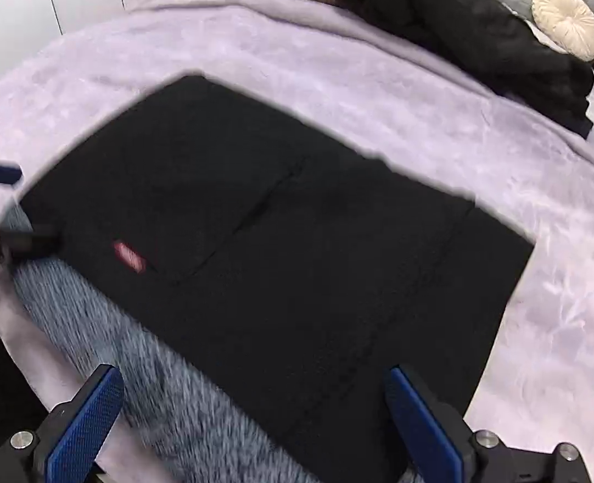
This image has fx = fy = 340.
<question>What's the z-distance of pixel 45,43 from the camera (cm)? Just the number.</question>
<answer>87.9</answer>
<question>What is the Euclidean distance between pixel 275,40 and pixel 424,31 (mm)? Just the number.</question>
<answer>212</answer>
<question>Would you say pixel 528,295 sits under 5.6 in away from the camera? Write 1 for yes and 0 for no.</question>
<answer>0</answer>
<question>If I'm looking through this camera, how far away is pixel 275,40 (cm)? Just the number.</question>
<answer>38.8</answer>
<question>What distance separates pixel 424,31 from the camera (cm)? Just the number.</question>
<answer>38.9</answer>
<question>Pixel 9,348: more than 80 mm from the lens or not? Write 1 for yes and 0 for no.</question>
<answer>1</answer>
